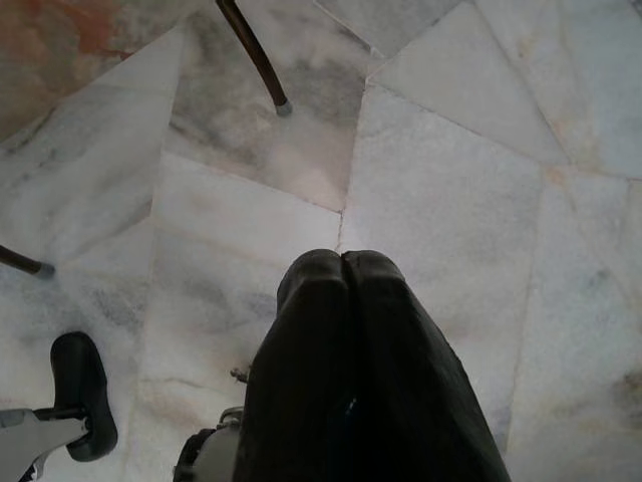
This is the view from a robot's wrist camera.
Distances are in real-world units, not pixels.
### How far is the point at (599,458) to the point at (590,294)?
about 25.8 centimeters

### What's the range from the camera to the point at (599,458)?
about 64.7 centimeters

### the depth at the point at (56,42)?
about 36.4 centimeters

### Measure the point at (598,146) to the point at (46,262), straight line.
about 93.1 centimeters

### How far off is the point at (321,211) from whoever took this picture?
about 65.9 centimeters

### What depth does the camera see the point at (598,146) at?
about 68.9 centimeters

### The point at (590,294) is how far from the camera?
about 66.7 centimeters

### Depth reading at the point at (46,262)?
about 64.4 centimeters

